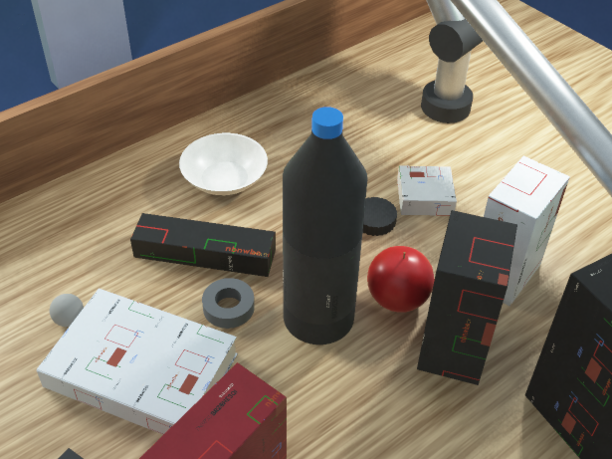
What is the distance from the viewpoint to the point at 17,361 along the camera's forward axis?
0.95 m

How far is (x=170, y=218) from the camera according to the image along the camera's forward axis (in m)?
1.06

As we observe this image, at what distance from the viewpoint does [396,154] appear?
1.21 meters

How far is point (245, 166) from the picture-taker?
1.18 m

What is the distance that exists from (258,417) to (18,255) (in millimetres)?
528

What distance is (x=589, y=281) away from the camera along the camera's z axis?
0.77 metres

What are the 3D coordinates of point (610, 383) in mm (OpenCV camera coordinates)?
(292, 148, 781)

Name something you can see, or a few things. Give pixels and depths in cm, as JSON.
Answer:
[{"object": "bottle", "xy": [322, 232], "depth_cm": 83.1}, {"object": "box", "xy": [467, 296], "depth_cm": 83.5}]

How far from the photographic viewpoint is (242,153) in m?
1.19

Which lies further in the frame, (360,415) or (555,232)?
(555,232)

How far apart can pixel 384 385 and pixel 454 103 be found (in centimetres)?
50.8

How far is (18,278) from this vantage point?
103.5 centimetres

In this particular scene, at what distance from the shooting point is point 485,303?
835 millimetres

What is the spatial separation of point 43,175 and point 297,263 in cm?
46.6

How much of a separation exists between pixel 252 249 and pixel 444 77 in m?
0.43

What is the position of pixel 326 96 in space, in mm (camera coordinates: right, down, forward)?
(34, -217, 1312)
